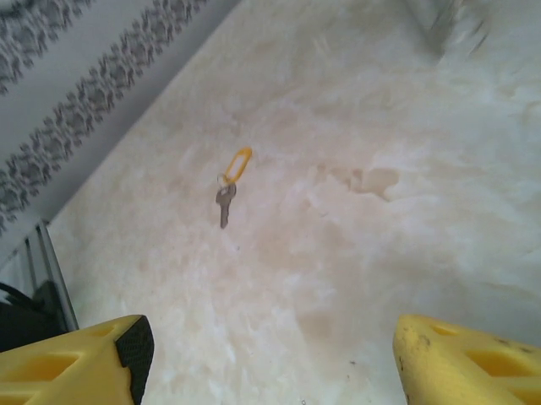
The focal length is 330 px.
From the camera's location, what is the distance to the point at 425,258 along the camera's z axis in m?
0.20

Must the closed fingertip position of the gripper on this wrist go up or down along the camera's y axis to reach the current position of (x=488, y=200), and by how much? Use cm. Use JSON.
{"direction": "up", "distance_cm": 3.9}

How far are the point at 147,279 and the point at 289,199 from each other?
0.17 metres

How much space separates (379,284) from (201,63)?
0.53 metres

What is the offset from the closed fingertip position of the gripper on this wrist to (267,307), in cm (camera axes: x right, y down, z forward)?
(-0.3, 3.9, 15.0)

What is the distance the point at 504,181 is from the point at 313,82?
230mm

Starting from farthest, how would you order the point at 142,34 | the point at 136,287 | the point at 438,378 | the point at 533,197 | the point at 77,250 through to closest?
the point at 142,34, the point at 77,250, the point at 136,287, the point at 533,197, the point at 438,378

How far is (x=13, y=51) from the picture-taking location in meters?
0.52

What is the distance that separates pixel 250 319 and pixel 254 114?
9.85 inches

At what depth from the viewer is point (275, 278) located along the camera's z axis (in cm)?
25.4

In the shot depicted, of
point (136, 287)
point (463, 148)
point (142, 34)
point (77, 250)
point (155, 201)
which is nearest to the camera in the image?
point (463, 148)

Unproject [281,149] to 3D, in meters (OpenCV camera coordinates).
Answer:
(0.011, -0.057, 0.334)

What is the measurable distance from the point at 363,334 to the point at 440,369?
0.14m

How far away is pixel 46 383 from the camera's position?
0.06 m

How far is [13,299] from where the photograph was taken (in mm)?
364

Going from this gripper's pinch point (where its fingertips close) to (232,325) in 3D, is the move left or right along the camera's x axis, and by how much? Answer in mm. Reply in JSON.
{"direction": "left", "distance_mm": 29}

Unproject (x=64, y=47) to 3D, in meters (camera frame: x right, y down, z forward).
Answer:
(-0.351, -0.270, 0.559)

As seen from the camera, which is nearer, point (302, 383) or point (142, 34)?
point (302, 383)

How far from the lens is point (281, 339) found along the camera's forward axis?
0.735 ft

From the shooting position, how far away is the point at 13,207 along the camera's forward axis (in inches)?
23.04

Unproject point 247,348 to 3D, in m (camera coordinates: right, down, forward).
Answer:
(-0.017, 0.101, 0.234)

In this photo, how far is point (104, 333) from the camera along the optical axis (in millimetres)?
79

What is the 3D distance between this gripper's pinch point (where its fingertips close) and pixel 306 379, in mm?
130

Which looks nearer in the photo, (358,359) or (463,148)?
(358,359)

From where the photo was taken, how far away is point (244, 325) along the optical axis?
24.6 centimetres

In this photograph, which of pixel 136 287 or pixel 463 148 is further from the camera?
pixel 136 287

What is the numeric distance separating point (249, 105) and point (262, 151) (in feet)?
0.32
